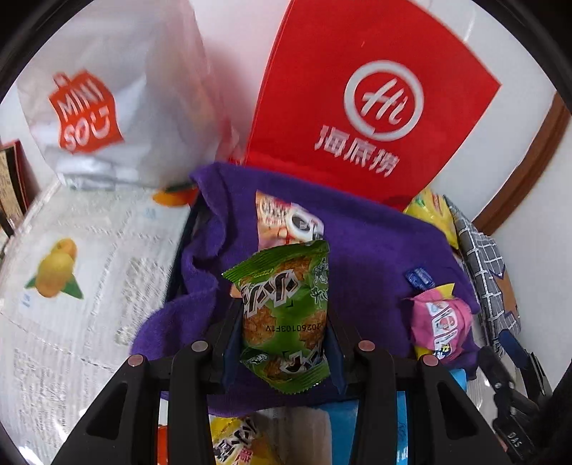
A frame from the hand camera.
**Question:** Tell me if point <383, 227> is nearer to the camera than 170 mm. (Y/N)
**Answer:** N.

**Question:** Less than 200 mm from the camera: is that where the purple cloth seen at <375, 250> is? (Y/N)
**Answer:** N.

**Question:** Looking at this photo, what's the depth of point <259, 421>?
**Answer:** About 120 mm.

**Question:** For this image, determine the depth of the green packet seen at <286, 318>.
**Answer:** About 87 mm.

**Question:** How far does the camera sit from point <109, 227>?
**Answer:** About 166 mm.

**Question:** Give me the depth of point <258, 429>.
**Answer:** About 114 mm.

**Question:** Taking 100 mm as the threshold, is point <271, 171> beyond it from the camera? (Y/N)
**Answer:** Y.

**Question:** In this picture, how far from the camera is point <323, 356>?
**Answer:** About 94 mm.

